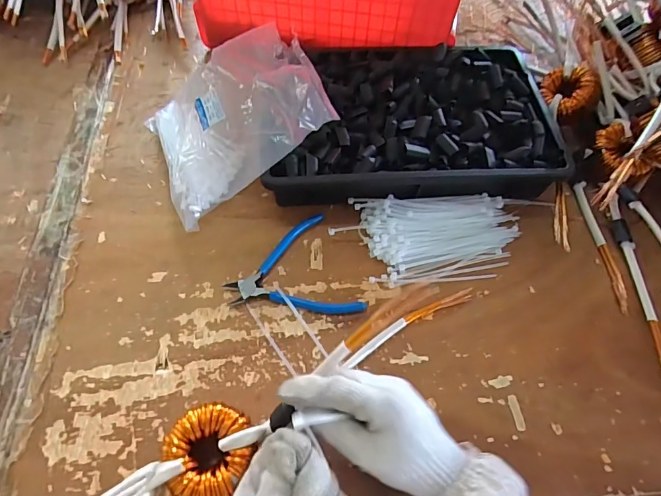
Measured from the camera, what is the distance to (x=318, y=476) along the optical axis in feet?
0.958

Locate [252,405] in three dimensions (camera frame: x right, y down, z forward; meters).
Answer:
(-0.076, 0.152, 0.405)

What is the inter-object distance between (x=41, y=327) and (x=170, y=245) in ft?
0.495

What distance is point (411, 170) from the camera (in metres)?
0.491

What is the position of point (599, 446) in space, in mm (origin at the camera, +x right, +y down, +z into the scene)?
(254, 187, 396)

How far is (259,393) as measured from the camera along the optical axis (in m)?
0.410

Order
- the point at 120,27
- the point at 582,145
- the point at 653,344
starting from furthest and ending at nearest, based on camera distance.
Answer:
the point at 120,27
the point at 582,145
the point at 653,344

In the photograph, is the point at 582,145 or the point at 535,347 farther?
the point at 582,145

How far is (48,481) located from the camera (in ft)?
1.186

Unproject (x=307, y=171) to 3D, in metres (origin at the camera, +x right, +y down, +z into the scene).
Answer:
(-0.026, -0.088, 0.483)

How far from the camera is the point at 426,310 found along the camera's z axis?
0.456 metres

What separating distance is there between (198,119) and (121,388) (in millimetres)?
303

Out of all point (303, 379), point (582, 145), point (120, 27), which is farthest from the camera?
point (120, 27)

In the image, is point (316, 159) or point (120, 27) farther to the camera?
point (120, 27)

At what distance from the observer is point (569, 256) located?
1.614 ft

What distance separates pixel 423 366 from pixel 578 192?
1.057ft

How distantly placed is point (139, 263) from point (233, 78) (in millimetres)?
242

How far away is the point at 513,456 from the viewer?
39.2 cm

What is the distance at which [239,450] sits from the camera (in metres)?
0.345

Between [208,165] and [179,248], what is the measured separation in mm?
102

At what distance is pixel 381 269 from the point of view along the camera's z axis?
0.483 meters

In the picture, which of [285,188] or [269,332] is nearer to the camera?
[269,332]

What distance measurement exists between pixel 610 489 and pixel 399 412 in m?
0.234
